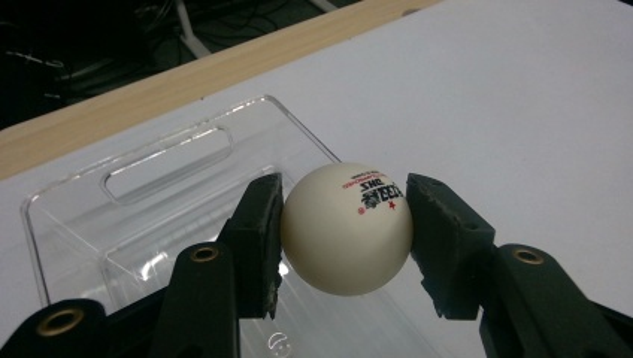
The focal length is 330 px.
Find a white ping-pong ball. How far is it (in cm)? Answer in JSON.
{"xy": [345, 214], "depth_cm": 7.2}
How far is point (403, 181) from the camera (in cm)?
28.4
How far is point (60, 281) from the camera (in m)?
0.226
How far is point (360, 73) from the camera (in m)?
0.369
